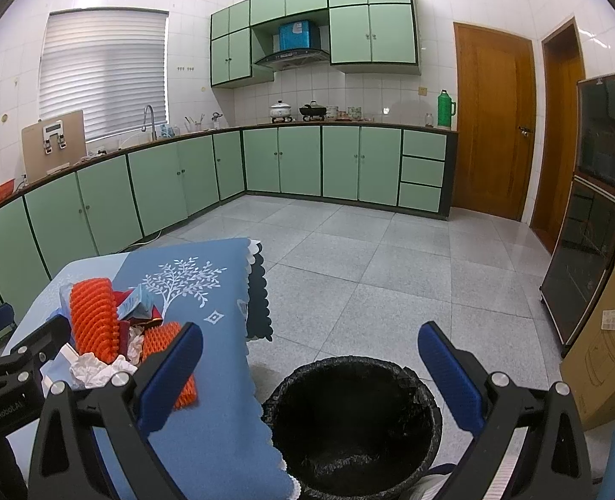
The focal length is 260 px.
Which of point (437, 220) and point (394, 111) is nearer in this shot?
point (437, 220)

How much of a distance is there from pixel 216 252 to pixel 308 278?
836mm

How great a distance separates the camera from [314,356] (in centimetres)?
89.9

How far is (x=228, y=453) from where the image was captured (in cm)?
18.7

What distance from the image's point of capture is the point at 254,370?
84.5 centimetres

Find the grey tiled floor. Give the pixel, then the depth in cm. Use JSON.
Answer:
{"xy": [374, 264], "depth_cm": 144.4}

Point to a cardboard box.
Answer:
(612, 349)

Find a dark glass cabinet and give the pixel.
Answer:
(586, 251)

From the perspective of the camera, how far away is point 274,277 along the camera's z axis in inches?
53.83

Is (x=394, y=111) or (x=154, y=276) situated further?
(x=394, y=111)

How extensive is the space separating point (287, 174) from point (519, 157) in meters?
2.408

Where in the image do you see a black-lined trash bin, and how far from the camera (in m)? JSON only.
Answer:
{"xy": [352, 425], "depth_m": 0.548}

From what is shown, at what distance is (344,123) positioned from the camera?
2045mm

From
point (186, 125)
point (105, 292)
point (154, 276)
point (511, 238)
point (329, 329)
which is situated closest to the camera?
point (105, 292)

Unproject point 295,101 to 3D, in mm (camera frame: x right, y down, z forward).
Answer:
(-140, -1690, 2623)

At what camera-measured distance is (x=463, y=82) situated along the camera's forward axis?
1793 millimetres

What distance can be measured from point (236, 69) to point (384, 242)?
241.7 centimetres

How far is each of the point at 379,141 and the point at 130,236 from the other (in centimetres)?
213.1

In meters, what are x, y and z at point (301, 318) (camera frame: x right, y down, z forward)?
(-0.024, 0.291, 1.090)

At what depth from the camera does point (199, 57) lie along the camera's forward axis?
7.286 feet

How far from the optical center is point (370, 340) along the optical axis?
3.120 ft
